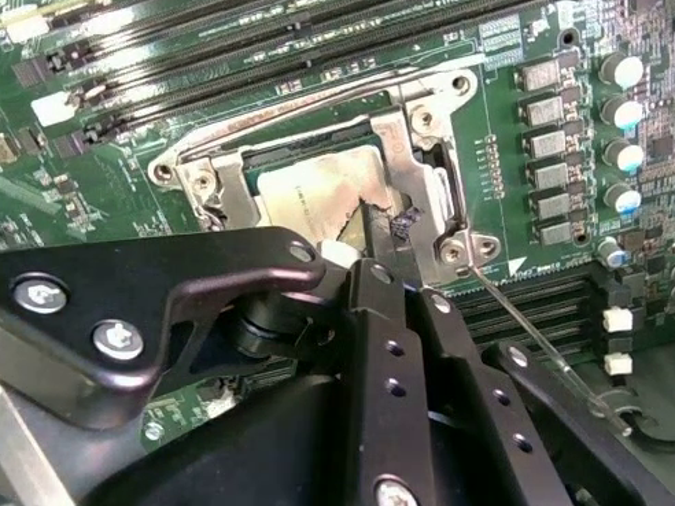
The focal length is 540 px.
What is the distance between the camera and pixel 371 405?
76 millimetres

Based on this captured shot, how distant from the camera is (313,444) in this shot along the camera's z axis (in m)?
0.07

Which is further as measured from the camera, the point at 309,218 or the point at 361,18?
the point at 309,218

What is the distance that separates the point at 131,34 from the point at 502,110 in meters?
0.11

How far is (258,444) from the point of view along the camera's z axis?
2.77 inches

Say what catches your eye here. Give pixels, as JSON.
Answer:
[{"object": "thin wire locking lever", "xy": [526, 322]}]

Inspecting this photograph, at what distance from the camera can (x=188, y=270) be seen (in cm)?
9.1

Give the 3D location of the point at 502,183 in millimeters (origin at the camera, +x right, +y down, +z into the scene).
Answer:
(53, -22, 175)

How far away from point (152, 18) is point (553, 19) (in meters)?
0.11

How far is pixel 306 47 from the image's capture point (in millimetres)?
153

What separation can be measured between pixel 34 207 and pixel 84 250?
0.11 m

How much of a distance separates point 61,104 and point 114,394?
0.361 ft

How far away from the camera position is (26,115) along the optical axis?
16.1 cm

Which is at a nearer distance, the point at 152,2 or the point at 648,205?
the point at 152,2

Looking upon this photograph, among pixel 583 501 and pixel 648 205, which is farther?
pixel 648 205

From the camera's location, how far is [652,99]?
0.539ft

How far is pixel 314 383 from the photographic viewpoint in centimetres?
8.6

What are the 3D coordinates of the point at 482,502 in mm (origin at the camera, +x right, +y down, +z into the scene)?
(21, 36, 76)
